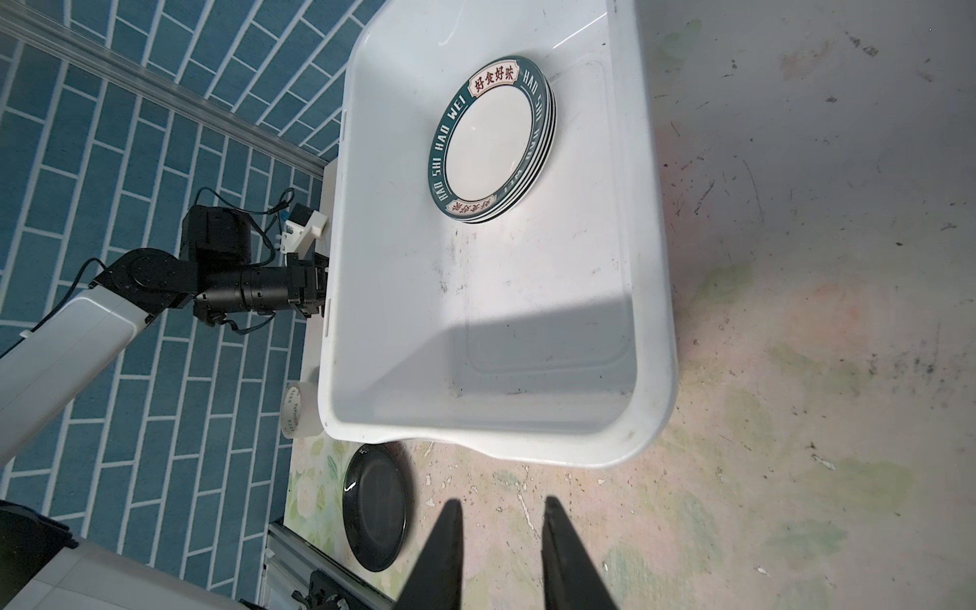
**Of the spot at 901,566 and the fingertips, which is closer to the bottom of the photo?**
The spot at 901,566 is nearer the bottom of the photo than the fingertips.

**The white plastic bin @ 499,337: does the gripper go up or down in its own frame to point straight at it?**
Move down.

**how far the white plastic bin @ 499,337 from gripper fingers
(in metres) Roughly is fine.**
I'd put it at 0.29 metres.

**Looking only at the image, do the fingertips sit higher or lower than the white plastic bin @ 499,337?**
The fingertips are lower in the image.

